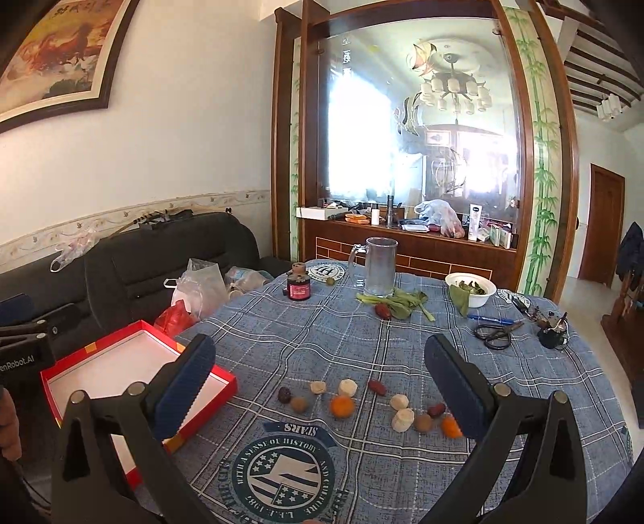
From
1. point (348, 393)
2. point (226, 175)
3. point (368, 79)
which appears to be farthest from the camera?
point (226, 175)

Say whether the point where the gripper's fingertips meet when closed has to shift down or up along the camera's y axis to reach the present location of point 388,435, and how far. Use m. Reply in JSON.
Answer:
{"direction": "down", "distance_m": 0.177}

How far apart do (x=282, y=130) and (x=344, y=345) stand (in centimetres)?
153.6

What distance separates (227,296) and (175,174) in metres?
0.88

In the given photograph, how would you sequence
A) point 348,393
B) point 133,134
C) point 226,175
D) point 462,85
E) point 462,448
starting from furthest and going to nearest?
point 226,175 > point 133,134 > point 462,85 > point 348,393 > point 462,448

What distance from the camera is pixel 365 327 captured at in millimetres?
497

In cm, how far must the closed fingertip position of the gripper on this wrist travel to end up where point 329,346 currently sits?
32.5

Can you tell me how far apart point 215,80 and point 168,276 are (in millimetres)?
1319

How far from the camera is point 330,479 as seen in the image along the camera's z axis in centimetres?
19.4

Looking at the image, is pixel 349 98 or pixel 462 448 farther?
pixel 349 98

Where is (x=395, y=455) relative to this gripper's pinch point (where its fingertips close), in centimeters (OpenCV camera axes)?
(8.9, 18.7, 9.0)

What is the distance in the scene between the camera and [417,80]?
972 millimetres

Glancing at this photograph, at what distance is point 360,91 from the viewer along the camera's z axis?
3.991 ft

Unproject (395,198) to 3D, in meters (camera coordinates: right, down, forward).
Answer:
(0.429, -0.379, 1.307)

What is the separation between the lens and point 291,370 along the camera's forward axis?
0.37 meters

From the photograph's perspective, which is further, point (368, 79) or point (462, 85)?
point (368, 79)

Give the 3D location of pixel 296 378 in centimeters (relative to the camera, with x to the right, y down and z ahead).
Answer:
(-3.5, 17.4, 35.8)

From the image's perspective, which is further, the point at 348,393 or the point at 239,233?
the point at 239,233

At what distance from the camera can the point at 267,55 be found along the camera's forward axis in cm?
144.3

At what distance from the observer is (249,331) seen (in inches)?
18.76

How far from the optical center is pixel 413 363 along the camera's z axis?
383mm

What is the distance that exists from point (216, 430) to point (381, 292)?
488 mm

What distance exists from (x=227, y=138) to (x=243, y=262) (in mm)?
876

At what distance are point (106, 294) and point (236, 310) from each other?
2.599 ft

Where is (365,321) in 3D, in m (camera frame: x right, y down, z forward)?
(0.101, 0.118, 0.518)

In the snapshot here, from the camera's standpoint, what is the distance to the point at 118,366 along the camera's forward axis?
0.29 m

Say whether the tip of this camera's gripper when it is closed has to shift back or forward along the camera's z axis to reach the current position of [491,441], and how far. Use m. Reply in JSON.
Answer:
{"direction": "back", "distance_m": 0.090}
